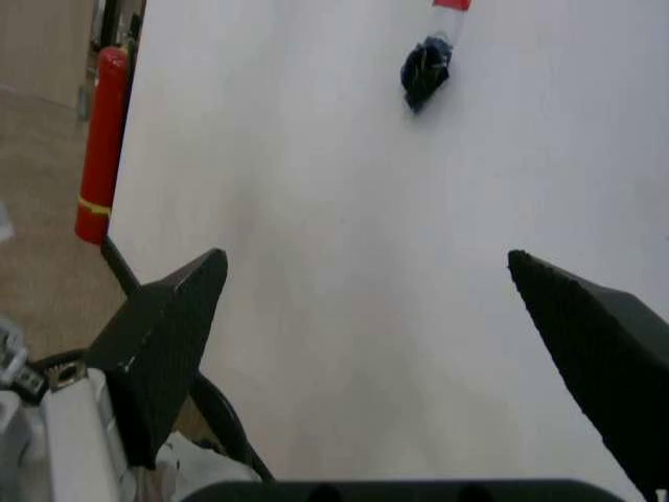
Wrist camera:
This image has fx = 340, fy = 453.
<question>I'd like the distance from the camera to the wall at column 313, row 209.
Options: 29.1 cm | 56.4 cm</question>
<answer>56.4 cm</answer>
<question>In three-dimensional space, how far apart are the wall at column 313, row 209 and the point at column 640, row 272?
Options: 41.5 cm | 27.7 cm | 18.5 cm | 62.1 cm</question>
<answer>41.5 cm</answer>
<question>please estimate depth for the point at column 20, row 199
Options: 104.3 cm | 175.6 cm | 497.5 cm | 295.5 cm</question>
<answer>104.3 cm</answer>
<question>What's the distance to the point at column 285, row 268 from the camera position?
Options: 59.7 cm | 93.1 cm</question>
<answer>59.7 cm</answer>
<question>For this photo, is the point at column 429, row 45 or the point at column 271, row 251 closer to the camera?
Options: the point at column 429, row 45 | the point at column 271, row 251</question>
<answer>the point at column 429, row 45</answer>
<question>Tell me how far it is between the point at column 285, row 268 and the point at column 485, row 194.
Options: 33.3 cm | 15.6 cm</question>
<answer>33.3 cm</answer>
<question>hey which is further back, the point at column 640, row 272 or the point at column 485, row 194
Options: the point at column 485, row 194 | the point at column 640, row 272</question>
<answer>the point at column 485, row 194</answer>
